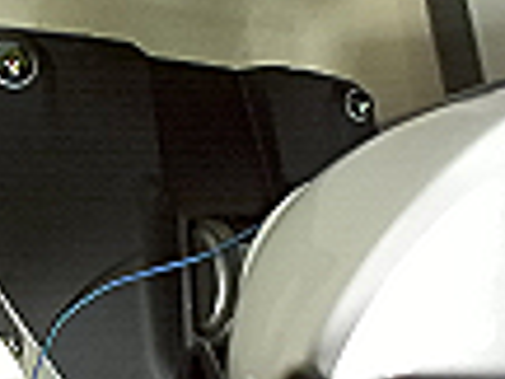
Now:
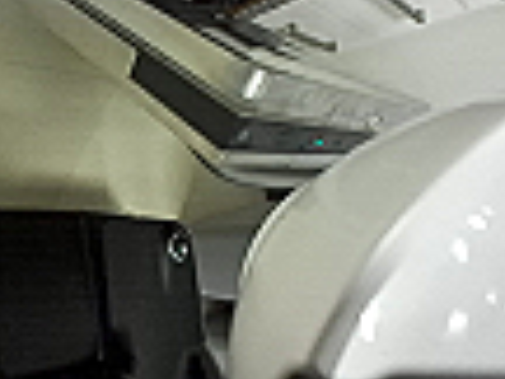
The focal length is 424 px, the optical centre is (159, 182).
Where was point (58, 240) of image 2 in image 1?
[216, 91]
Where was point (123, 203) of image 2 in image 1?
hidden
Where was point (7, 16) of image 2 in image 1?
out of view
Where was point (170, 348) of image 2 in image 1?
hidden
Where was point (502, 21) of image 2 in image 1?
out of view
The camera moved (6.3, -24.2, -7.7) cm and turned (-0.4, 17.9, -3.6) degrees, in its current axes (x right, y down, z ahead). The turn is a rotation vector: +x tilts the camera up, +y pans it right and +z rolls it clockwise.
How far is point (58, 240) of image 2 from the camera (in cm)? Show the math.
Match in image 1: (216, 91)
Lens distortion: small
With the camera's turn undone = (216, 91) rotated by (0.4, -17.9, 3.6) degrees = (88, 87)
Disparity in y = 87 - 240 = -153 px
Pixels from centre = 87 - 182 = -95 px
Depth = (focal length * move down - pixels from centre * move ahead) / disparity = (424 * (-24.2) - (-95) * (-7.7)) / (-153) = (-10260.8 - 731.5) / (-153) = -10992.3 / (-153) = 71.8 cm
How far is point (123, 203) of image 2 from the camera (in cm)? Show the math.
Match in image 1: hidden, so can't triangulate
Depth by eye ≈ 110.9 cm
